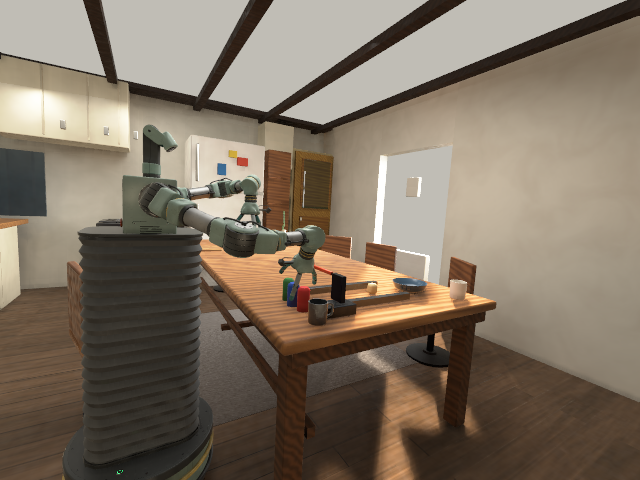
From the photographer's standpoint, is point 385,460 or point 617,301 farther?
point 617,301

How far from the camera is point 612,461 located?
1563 mm

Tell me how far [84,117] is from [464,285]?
4.40 metres

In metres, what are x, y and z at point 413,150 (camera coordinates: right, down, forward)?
(1.224, -1.172, 3.909)

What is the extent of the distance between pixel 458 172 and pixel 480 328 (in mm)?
1676

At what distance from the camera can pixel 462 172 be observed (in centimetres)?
324.8

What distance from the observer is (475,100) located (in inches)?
122.71

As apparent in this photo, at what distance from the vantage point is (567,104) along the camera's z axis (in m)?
2.44

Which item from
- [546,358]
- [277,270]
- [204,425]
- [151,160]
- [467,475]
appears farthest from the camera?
[546,358]

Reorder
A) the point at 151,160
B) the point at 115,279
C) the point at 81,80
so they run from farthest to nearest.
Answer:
the point at 81,80, the point at 151,160, the point at 115,279

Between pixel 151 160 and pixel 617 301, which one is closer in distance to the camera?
pixel 151 160

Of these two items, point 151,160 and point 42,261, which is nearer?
point 151,160

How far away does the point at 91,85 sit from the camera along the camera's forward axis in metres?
3.54

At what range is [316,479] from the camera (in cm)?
136.4

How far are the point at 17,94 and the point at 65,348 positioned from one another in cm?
286.5

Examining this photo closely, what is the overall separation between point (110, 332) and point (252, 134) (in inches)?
177.96

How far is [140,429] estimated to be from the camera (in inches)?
44.42

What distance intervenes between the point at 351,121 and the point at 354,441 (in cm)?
423.7

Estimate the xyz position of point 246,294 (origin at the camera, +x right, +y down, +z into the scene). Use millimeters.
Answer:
(-378, 280, 1534)

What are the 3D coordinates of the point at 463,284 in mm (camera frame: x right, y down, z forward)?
(787, 244, 1637)

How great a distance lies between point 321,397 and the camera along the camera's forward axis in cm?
195.7

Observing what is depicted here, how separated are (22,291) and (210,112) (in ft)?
11.25

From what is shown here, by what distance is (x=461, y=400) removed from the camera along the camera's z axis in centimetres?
173.7
